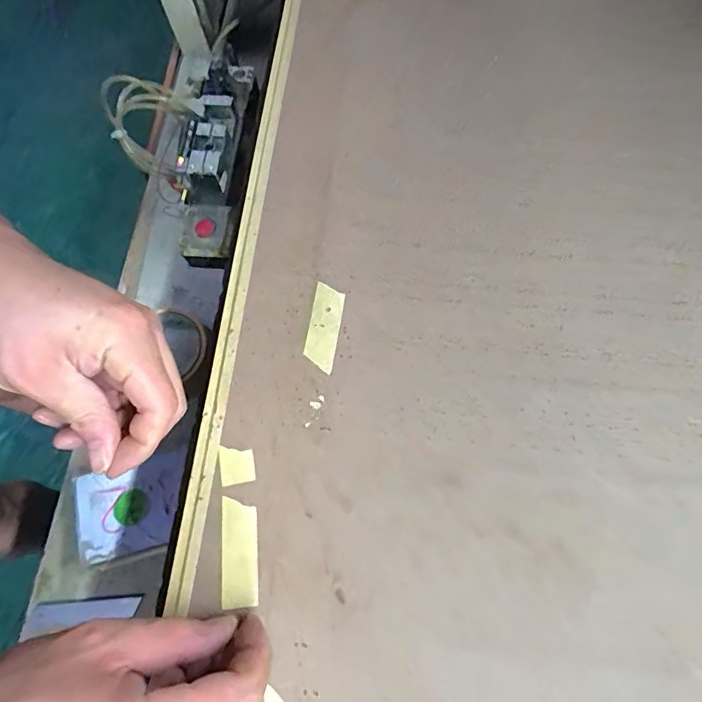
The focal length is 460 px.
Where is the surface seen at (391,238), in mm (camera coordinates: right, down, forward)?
(30, -81, 334)

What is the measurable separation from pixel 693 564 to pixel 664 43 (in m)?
0.514

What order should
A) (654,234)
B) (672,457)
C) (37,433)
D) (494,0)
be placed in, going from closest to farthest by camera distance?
(672,457)
(654,234)
(494,0)
(37,433)

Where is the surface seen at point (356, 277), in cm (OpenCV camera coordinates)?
(0.3, -5.0, 31.5)

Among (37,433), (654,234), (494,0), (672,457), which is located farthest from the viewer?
(37,433)

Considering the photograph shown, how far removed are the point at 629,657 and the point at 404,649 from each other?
11.6 cm

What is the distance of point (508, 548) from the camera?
0.258 meters

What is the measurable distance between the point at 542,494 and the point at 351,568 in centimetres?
11.7

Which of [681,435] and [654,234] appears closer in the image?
[681,435]

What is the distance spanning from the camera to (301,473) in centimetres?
27.5

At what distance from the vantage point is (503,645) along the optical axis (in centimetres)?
24.2

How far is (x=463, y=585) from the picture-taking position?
0.252 metres

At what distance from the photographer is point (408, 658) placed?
242 mm

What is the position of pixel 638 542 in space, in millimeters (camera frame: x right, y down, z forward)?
(160, 106, 256)

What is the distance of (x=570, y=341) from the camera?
0.978 feet

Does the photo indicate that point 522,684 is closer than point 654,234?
Yes

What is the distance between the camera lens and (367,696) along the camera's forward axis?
237mm

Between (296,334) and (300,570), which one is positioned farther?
(296,334)

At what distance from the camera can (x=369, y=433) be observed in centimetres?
28.1

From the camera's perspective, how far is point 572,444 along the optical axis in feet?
0.902

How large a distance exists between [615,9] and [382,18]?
0.272 metres

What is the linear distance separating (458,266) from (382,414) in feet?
0.392

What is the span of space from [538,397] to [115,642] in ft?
0.824
